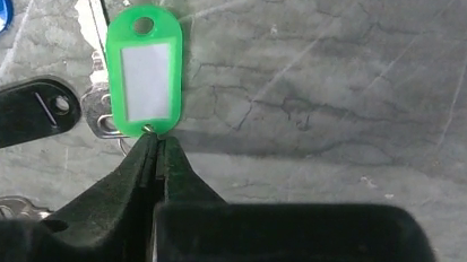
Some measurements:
Is the green tag located at (144, 43) too wide to fit between the fingers when they open to 0.89 centimetres? Yes or no?
Answer:
Yes
To drag the black plastic tag located at (34, 110) across to the green tag located at (144, 43), does it go up or down in the image?
Answer:
Up
Which side of the image would the green tag located at (144, 43) move toward on its way to the black plastic tag located at (34, 110), the left or the right?
Answer:
Left
